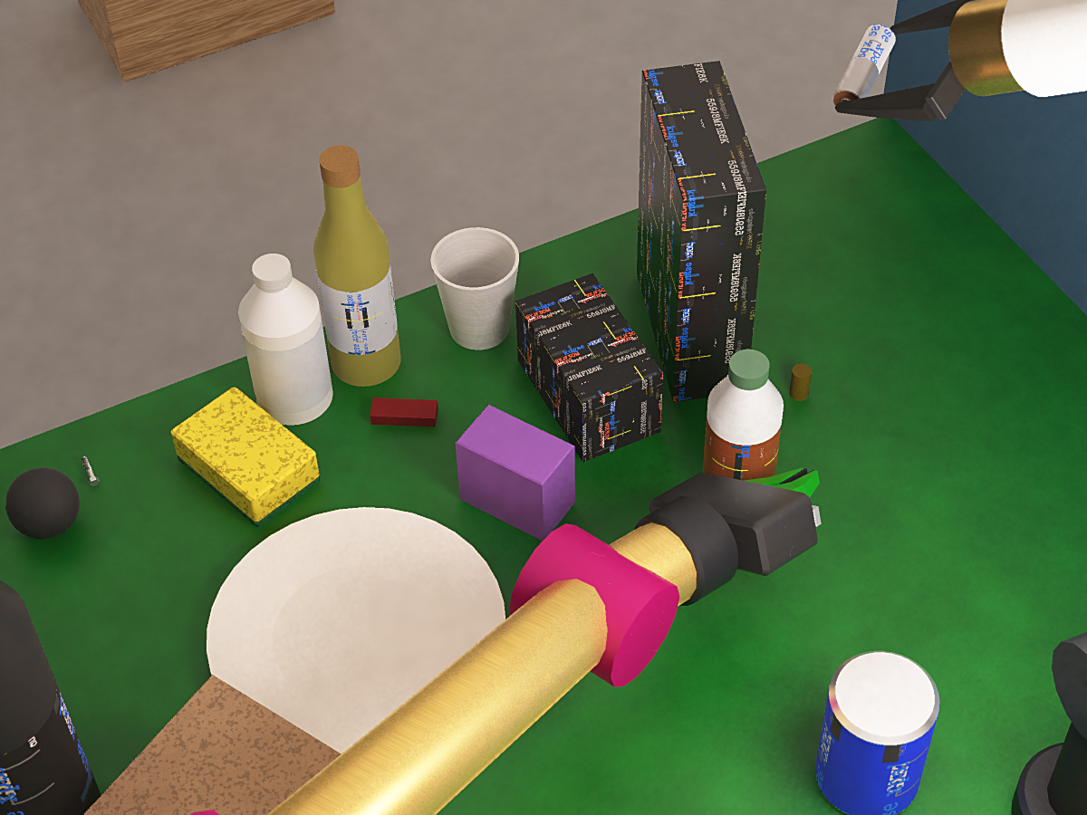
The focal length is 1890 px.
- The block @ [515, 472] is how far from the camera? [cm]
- I'd say 145 centimeters.
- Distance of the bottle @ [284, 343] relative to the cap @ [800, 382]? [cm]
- Looks like 42 centimeters.
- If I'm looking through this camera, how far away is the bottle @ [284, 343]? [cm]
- I'd estimate 150 centimeters.
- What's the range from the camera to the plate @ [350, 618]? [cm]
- It's about 145 centimeters away.
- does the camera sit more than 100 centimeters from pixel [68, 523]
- yep
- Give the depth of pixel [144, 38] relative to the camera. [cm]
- Around 283 centimeters.
